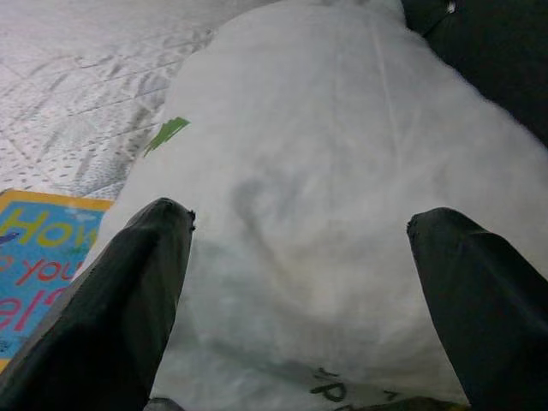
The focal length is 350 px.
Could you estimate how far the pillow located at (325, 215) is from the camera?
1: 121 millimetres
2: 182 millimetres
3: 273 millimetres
2

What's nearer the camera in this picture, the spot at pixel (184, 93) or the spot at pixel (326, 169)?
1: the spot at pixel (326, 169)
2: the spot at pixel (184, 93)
1

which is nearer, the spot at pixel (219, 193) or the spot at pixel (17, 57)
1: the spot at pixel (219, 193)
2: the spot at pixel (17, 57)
1

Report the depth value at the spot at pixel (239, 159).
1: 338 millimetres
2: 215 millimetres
2

